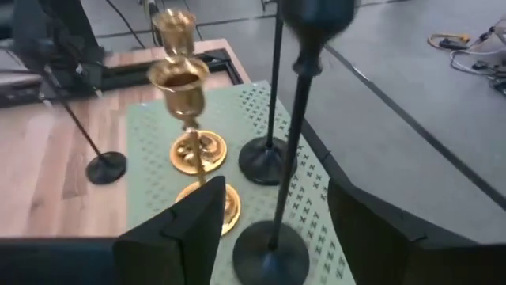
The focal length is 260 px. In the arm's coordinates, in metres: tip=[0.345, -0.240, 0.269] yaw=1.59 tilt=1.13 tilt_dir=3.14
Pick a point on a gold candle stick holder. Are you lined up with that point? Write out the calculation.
Gold candle stick holder: pixel (178, 74)
Spot straight below the gripper: below the image
Offset right in the image ≈ -0.055 m
Offset up in the image ≈ 0.068 m
Image right, in the arm's axes = (cos(yaw), sin(yaw)) = (cos(1.59), sin(1.59)) = (-0.019, 1.000)
Image up, in the arm's axes = (-sin(yaw), cos(yaw)) = (-1.000, -0.019)
Move = offset right × image right + offset up × image up = -0.055 × (-0.019, 1.000) + 0.068 × (-1.000, -0.019) = (-0.067, -0.056) m
Target = tip + move = (0.345, -0.240) + (-0.067, -0.056) = (0.278, -0.296) m
Length of the move = √((-0.067)² + (-0.056)²) = 0.087 m
Lined up (within 0.02 m)? 0.087 ≥ 0.02, so no
